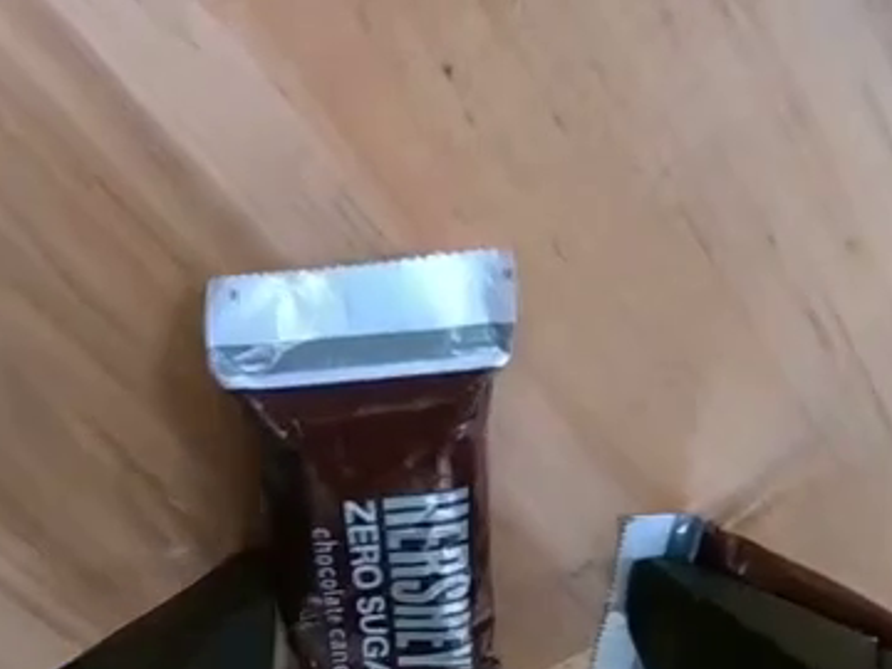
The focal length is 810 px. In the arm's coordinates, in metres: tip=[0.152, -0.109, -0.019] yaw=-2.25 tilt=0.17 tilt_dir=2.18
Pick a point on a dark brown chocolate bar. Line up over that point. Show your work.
Dark brown chocolate bar: at (380, 556)
Spot straight below the gripper: (471, 580)
Error right in the image ≈ -0.012 m
Error up in the image ≈ 0.013 m
Image right, in the arm's axes = (cos(yaw), sin(yaw)) = (cos(-2.25), sin(-2.25)) = (-0.628, -0.778)
Image up, in the arm's axes = (-sin(yaw), cos(yaw)) = (0.778, -0.628)
Move = error right × image right + error up × image up = -0.012 × (-0.628, -0.778) + 0.013 × (0.778, -0.628) = (0.018, 0.001) m
Target = tip + move = (0.152, -0.109) + (0.018, 0.001) = (0.170, -0.108) m
Distance to move = √(0.018² + 0.001²) = 0.018 m
Lined up to begin with (within 0.02 m)? 0.018 < 0.02, so yes
